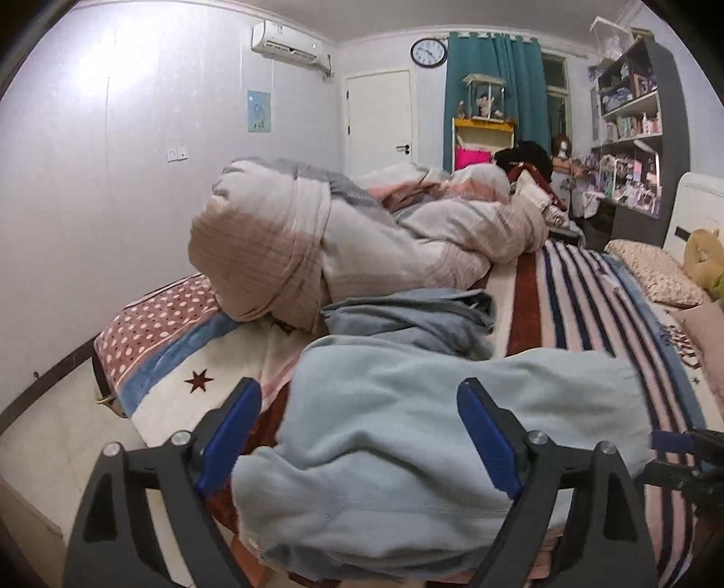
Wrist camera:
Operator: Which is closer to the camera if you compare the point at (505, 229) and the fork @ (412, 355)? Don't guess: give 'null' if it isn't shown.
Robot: null
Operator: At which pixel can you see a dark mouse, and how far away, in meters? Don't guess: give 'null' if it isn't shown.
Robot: null
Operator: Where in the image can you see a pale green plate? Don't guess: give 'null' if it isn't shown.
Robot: null
Operator: Find a grey-blue garment and give the pixel. Don't guess: give 'null' if it isn't shown.
Robot: (416, 317)
